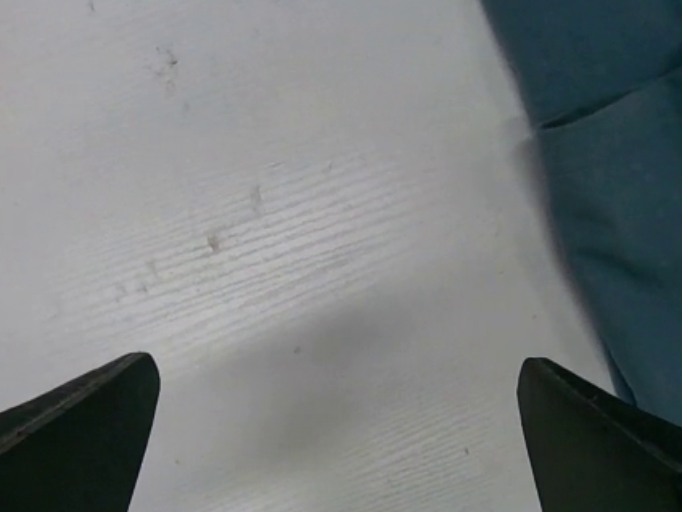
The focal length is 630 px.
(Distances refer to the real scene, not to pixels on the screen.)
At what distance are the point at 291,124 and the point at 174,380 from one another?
0.131 metres

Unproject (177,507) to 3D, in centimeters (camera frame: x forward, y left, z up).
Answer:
(28.5, 7.6, -11.6)

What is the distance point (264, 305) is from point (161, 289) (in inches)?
1.88

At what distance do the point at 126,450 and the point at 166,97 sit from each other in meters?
0.205

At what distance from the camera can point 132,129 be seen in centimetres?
29.6

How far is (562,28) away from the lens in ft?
0.967

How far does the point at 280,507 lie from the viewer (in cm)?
28.7

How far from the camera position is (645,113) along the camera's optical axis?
284mm

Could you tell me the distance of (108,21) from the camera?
0.979 ft

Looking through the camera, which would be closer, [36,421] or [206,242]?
[36,421]

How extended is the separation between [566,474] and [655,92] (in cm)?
23.1

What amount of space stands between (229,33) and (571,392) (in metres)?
0.246

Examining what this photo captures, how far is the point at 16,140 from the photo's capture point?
11.55 inches

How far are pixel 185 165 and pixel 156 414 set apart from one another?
11.6 cm

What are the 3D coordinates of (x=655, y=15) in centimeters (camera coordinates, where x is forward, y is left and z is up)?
(29.2, -14.6, 11.1)

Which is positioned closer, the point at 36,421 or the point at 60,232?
the point at 36,421

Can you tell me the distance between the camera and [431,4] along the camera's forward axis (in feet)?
1.001

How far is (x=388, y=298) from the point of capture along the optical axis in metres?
0.295

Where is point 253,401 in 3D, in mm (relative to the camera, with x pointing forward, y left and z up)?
(290, 41, -68)

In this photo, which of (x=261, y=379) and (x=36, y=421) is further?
(x=261, y=379)

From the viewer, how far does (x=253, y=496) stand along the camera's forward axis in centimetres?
28.7
